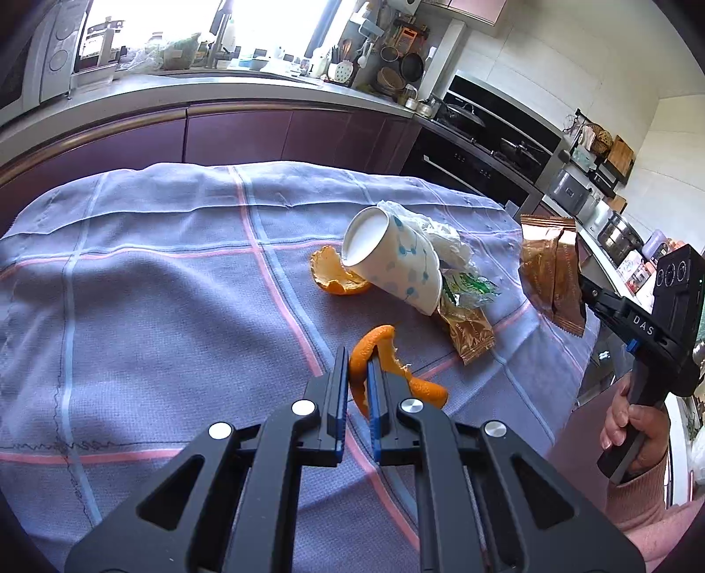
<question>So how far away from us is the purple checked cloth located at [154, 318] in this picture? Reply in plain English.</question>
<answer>Measured from the camera, the purple checked cloth located at [154, 318] is 13.3 cm away.</answer>
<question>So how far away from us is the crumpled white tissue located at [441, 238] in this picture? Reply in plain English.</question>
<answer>Measured from the camera, the crumpled white tissue located at [441, 238] is 24.1 cm away.</answer>
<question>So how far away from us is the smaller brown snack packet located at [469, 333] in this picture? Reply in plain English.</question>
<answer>Measured from the camera, the smaller brown snack packet located at [469, 333] is 21.2 cm away.</answer>
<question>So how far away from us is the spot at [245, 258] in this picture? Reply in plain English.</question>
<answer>Measured from the camera, the spot at [245, 258] is 20.0 cm away.</answer>
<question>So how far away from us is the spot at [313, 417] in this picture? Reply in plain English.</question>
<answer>Measured from the camera, the spot at [313, 417] is 7.3 cm away.</answer>
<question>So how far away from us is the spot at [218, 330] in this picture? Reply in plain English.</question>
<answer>Measured from the camera, the spot at [218, 330] is 14.7 cm away.</answer>
